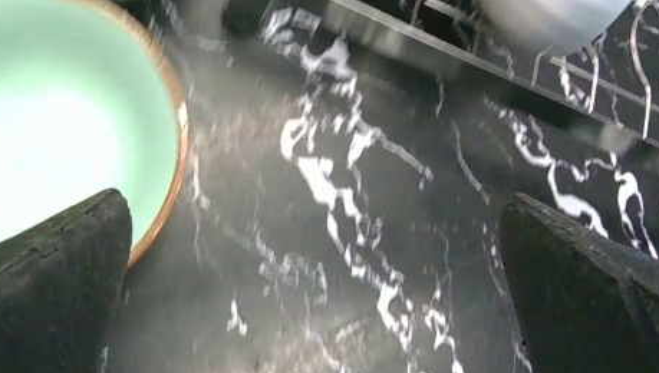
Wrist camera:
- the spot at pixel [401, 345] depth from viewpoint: 34.2 centimetres
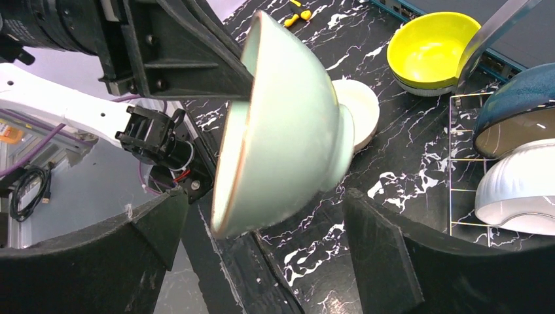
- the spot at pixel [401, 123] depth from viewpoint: 42.7 centimetres
